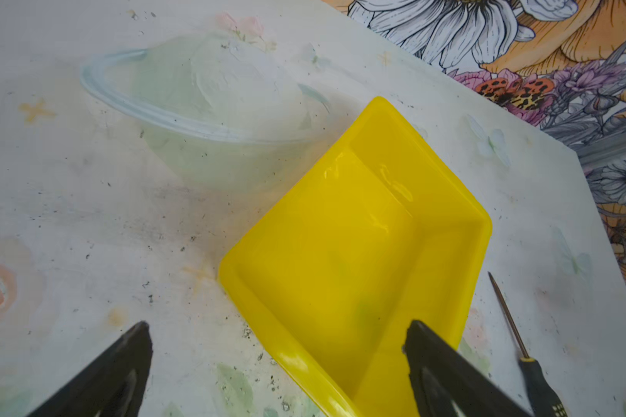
Your fingertips get to the screwdriver if you move the hand 30.2 cm to the right, 24.8 cm down and 10.1 cm forward.
